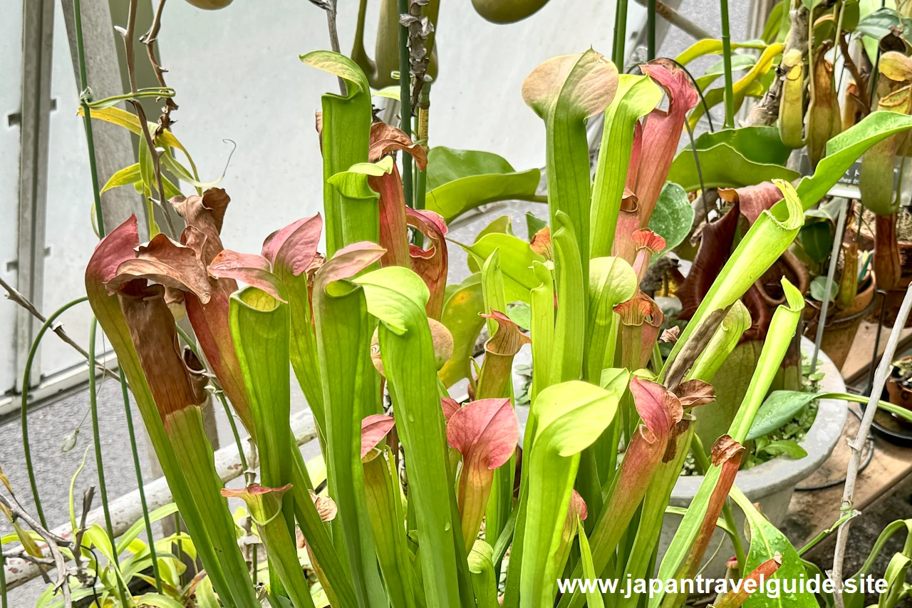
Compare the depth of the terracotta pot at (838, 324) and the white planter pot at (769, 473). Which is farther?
the terracotta pot
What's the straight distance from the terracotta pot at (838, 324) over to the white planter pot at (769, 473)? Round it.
49 cm
